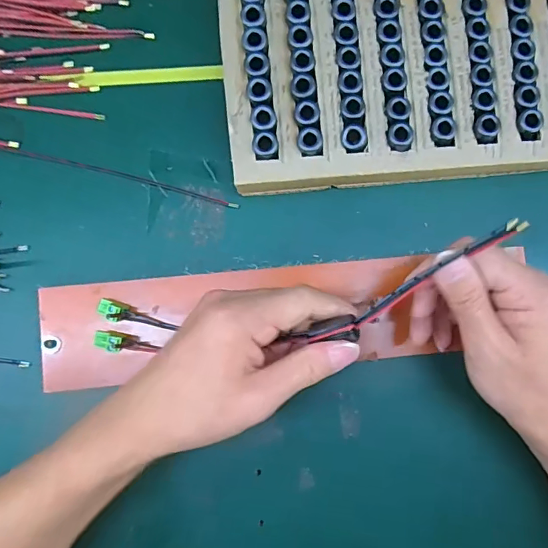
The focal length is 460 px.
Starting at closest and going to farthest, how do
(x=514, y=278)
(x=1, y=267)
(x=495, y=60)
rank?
1. (x=514, y=278)
2. (x=495, y=60)
3. (x=1, y=267)

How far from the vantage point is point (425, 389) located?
308 millimetres

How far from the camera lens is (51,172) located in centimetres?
36.3

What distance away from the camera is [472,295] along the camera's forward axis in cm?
23.8

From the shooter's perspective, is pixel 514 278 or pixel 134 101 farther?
pixel 134 101

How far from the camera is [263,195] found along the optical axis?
1.126 ft

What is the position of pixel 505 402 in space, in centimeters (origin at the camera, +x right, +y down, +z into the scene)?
(13.4, 7.5, 24.6)

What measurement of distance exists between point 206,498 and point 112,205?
221 millimetres

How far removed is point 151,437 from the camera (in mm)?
252

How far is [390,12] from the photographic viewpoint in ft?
1.05

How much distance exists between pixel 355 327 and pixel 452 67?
0.20m

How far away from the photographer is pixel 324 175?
1.055ft

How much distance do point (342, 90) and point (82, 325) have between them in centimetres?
24.0

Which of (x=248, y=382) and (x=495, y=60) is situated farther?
(x=495, y=60)

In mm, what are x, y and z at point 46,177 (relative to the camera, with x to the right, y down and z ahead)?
(-160, -69, 362)

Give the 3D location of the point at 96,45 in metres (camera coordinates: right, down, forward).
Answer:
(-0.127, -0.167, 0.367)

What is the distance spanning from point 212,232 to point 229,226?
0.01 m

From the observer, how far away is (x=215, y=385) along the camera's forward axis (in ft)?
0.82

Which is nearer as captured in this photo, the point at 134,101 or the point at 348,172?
the point at 348,172

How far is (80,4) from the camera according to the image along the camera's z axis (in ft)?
1.20

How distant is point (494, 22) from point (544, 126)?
0.268ft

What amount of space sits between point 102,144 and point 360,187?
0.19 meters

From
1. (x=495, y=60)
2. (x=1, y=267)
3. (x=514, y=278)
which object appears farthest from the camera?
(x=1, y=267)
